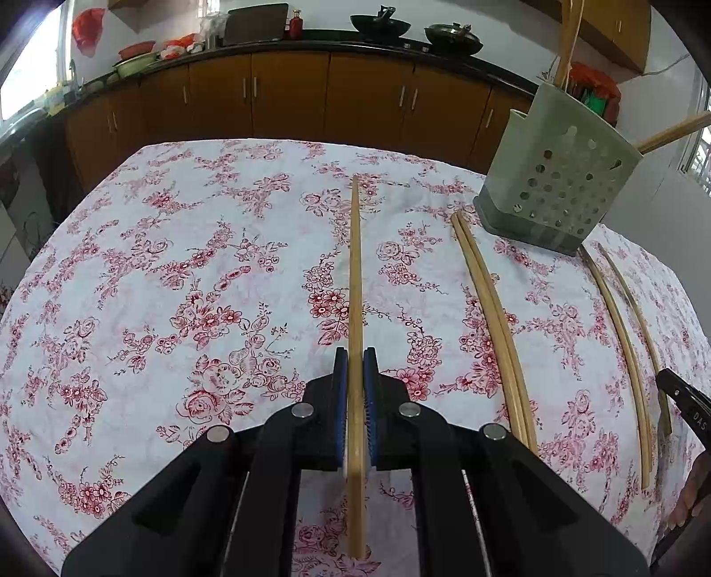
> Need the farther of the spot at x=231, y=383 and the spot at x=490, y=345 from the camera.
spot at x=490, y=345
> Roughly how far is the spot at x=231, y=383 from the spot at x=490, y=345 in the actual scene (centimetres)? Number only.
14.0
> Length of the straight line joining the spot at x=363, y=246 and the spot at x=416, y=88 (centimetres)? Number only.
119.9
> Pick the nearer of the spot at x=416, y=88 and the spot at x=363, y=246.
spot at x=363, y=246
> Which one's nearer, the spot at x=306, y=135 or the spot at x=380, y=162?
spot at x=380, y=162
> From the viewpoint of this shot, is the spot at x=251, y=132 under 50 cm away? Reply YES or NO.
NO
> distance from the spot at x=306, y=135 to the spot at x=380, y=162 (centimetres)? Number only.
113.8
